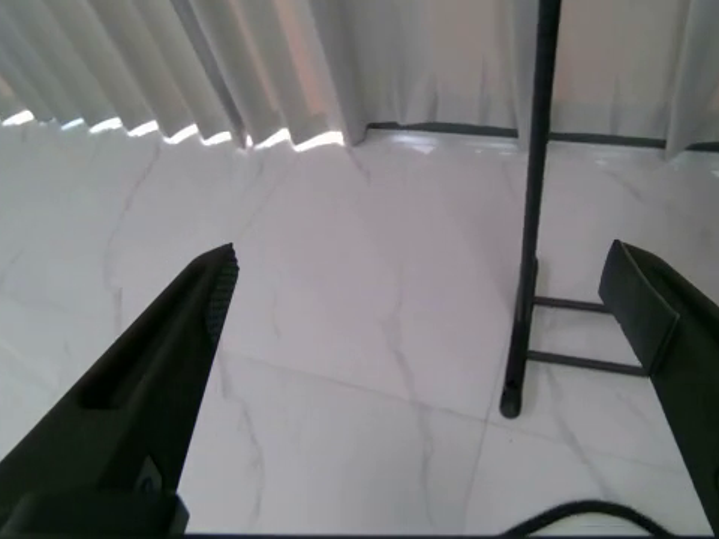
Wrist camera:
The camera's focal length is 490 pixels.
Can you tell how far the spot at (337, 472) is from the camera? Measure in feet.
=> ~3.0 feet
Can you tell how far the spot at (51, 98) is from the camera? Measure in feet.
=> ~6.9 feet
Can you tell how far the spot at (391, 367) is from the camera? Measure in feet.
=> ~3.5 feet
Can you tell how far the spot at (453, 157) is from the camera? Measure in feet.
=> ~4.9 feet
